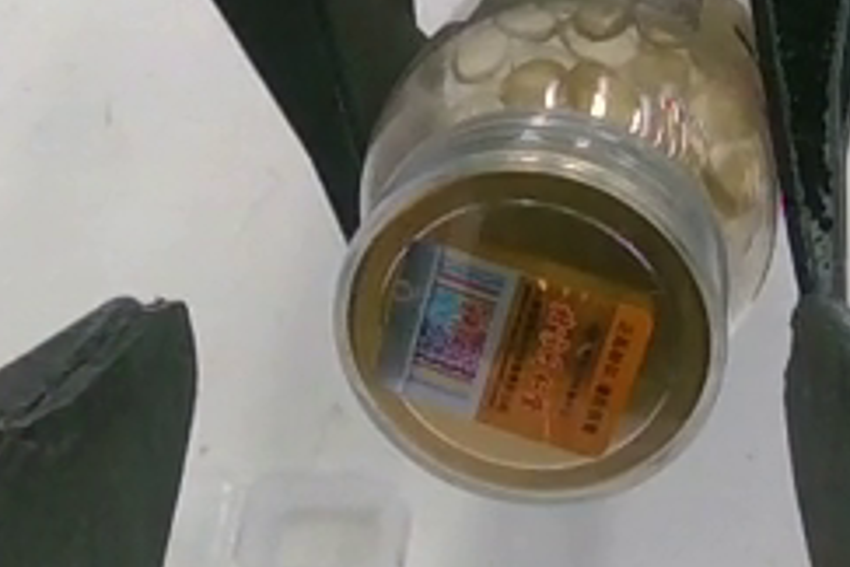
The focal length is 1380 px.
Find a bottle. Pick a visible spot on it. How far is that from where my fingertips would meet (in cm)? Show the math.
Where the fingertips would meet: pixel (481, 334), depth: about 14.9 cm
Bottle: pixel (561, 250), depth: about 13.7 cm
Ahead = object depth - fingertip depth = 13.7 - 14.9 = -1.2 cm
Right of the fingertips: about 0.8 cm
Down from the fingertips: about -1.0 cm
Straight-line distance = sqrt(ahead^2 + right^2 + down^2) = sqrt((-1.2)^2 + 0.8^2 + (-1.0)^2) = 1.8 cm
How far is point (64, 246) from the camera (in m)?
0.450
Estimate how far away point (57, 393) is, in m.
0.111
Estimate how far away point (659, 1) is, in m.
0.173
